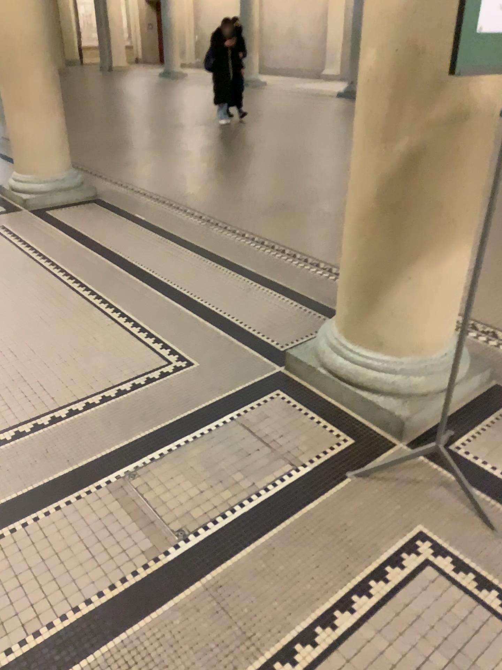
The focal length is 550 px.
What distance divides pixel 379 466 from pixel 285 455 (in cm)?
37

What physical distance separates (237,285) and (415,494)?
205cm

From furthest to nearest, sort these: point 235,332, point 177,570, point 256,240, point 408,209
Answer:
point 256,240 → point 235,332 → point 408,209 → point 177,570

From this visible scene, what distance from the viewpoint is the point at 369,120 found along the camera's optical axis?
2049 mm

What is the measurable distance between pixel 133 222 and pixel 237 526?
11.6 ft

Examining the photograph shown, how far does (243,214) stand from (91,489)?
334 cm

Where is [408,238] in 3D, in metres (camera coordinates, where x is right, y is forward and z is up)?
(0.62, 2.15, 0.35)

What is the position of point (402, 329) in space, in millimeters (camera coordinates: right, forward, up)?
(647, 2340, -9)

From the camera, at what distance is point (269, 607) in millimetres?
1643

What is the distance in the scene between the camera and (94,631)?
158 centimetres

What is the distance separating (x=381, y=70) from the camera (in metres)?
1.95

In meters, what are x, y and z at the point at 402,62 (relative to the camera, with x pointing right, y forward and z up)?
(0.53, 1.91, 0.91)

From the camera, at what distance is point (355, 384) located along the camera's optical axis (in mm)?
2475

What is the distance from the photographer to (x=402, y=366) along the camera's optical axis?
2.40 metres

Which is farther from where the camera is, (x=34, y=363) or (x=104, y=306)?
(x=104, y=306)

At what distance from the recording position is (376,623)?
1.61 metres

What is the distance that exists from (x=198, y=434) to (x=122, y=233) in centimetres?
275

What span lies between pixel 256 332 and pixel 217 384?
560 mm

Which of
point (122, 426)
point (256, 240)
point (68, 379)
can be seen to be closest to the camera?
point (122, 426)

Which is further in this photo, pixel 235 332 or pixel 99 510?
pixel 235 332

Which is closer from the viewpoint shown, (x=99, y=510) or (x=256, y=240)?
(x=99, y=510)

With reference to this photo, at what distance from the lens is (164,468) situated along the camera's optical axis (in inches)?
85.8

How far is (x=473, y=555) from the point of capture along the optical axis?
5.93 ft
